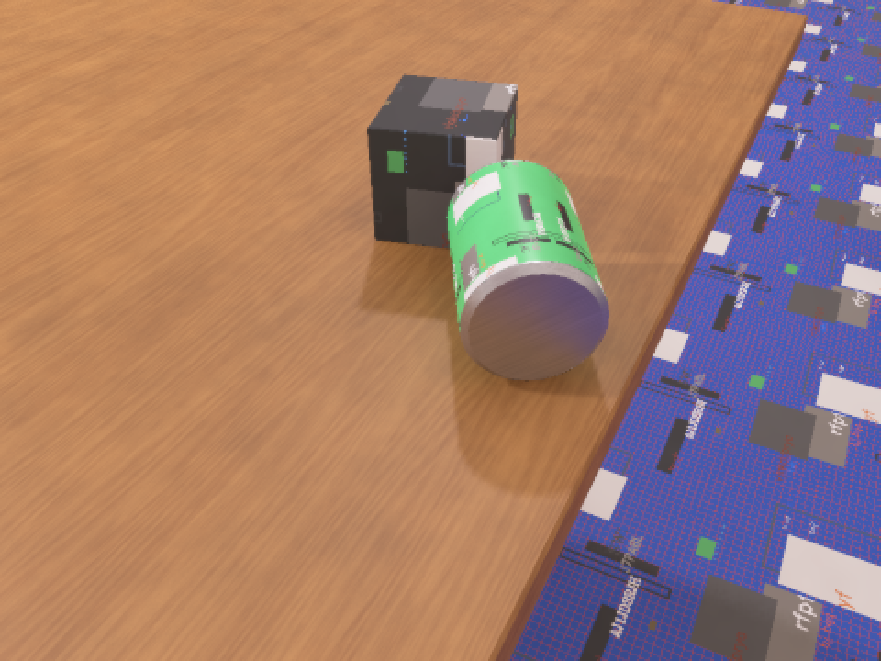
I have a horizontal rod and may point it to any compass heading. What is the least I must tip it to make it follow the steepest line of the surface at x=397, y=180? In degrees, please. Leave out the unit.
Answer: 90
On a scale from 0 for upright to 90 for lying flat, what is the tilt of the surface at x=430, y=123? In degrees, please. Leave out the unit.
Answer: 89
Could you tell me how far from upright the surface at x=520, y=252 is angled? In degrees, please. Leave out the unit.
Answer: 78
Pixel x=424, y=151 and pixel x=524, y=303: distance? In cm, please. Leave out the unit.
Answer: 14
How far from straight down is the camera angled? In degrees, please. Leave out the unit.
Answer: 51
